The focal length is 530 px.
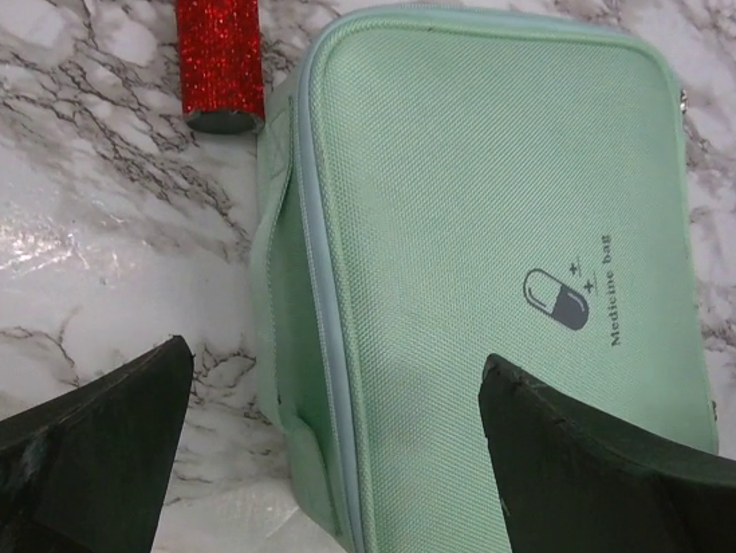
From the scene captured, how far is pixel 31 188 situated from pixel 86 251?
36 millimetres

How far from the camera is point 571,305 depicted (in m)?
0.234

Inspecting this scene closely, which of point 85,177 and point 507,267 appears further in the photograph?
point 85,177

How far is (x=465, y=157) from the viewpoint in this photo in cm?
21.7

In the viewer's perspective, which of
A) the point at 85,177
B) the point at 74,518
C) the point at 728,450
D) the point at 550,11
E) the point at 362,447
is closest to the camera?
the point at 74,518

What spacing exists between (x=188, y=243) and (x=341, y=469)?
137mm

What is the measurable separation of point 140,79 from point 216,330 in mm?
130

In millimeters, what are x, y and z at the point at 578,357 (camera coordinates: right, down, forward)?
(93, 36, 235)

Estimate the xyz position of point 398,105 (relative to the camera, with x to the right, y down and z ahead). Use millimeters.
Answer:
(12, -66, 208)

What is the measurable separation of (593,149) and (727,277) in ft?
0.984

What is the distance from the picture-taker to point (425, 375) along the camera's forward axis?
0.669 feet

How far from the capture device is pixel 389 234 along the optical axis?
0.200 m

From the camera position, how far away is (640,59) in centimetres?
28.1

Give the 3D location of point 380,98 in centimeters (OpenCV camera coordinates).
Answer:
(0.4, -6.8, 20.5)

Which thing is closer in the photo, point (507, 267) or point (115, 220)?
point (507, 267)

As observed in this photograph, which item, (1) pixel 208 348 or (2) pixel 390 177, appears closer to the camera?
(2) pixel 390 177

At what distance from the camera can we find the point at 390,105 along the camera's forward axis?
0.676 feet

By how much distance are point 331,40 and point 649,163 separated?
0.174 meters

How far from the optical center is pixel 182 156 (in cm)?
26.5

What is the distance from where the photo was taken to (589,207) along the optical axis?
0.803ft

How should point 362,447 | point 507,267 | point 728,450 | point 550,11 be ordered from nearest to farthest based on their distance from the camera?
point 362,447 → point 507,267 → point 550,11 → point 728,450

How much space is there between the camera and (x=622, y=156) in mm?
261

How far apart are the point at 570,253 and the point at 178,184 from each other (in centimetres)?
19.0
